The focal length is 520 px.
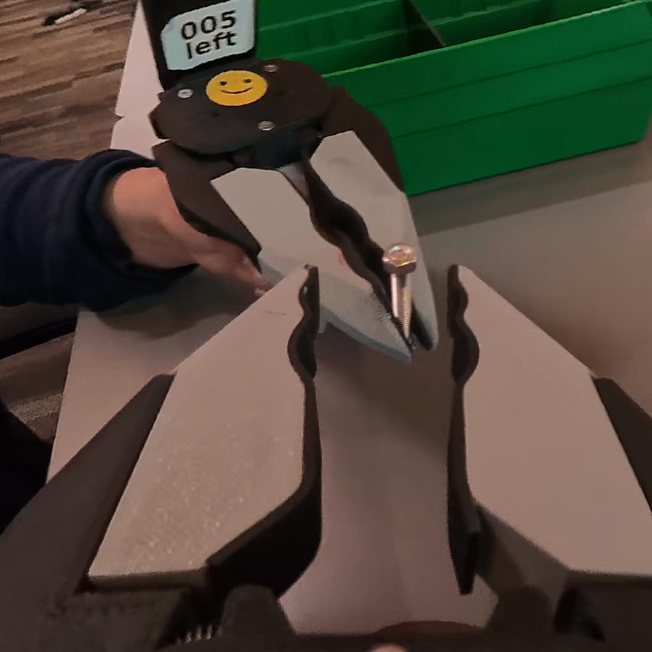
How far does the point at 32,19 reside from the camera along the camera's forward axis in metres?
4.47

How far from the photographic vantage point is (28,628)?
0.203 ft

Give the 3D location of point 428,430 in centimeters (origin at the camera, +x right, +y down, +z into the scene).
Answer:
(5.1, 5.0, 24.5)

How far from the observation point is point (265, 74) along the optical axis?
23.7 cm

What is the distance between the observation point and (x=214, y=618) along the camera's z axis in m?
0.07

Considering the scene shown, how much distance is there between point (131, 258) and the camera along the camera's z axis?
0.35 meters

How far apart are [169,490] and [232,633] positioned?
23mm

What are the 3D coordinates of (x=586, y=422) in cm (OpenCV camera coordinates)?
(4.3, 1.6, 8.0)

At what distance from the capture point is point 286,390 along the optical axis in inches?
3.64

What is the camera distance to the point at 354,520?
0.23 metres

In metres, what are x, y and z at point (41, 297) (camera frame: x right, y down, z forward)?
(-0.186, -0.019, 0.376)

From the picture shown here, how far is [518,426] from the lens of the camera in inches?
3.17

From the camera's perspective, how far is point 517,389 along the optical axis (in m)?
0.09
